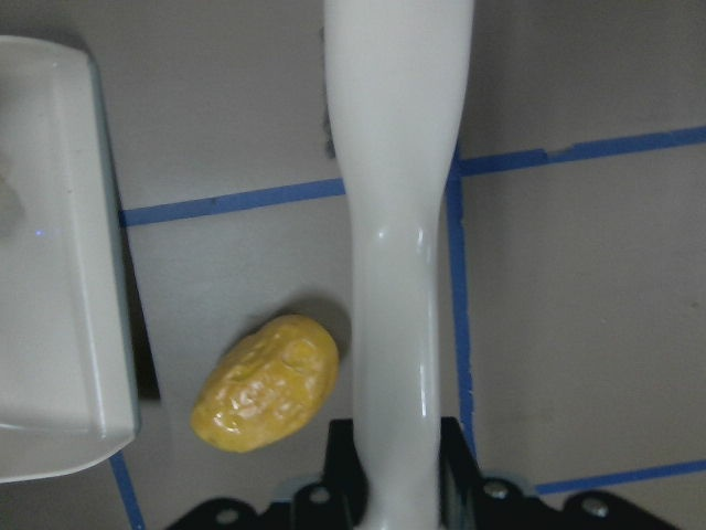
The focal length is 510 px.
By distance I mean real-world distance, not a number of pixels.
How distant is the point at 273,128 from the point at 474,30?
12.1cm

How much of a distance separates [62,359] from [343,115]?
266 millimetres

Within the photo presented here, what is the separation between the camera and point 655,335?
331mm

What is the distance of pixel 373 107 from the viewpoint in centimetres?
14.6

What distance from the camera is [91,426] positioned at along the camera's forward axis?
329 mm

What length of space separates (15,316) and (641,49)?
1.296ft

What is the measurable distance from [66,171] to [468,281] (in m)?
0.24

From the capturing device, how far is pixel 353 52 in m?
0.15

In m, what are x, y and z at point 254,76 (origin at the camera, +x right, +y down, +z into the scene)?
(-0.056, -0.099, 0.273)

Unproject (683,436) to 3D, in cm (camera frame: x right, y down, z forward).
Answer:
(22.6, 12.3, 35.5)

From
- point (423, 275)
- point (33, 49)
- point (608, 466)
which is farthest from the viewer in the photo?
point (608, 466)

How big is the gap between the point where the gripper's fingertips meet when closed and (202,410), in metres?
0.17

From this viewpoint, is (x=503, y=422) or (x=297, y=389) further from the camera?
(x=503, y=422)

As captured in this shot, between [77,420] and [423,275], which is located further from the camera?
[77,420]

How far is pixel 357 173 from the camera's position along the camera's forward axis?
151 millimetres

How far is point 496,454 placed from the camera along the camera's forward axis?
0.35 metres

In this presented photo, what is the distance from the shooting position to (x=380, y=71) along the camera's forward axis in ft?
0.47

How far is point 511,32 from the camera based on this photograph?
27.4 centimetres

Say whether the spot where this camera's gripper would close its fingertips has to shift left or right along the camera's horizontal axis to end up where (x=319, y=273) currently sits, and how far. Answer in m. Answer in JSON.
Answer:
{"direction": "left", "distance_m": 0.035}

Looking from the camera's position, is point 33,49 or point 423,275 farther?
point 33,49

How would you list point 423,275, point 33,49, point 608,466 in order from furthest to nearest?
point 608,466
point 33,49
point 423,275

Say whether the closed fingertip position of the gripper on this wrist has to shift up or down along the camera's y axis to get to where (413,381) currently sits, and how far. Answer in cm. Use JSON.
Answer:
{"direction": "up", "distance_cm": 2.5}

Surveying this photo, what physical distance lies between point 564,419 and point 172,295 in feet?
0.88

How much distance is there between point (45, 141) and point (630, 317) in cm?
36.3

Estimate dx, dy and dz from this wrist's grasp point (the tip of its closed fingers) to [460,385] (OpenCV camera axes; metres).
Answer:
(0.055, 0.022, 0.176)

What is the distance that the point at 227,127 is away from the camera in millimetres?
281

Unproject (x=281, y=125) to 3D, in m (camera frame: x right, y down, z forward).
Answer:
(-0.043, -0.075, 0.282)
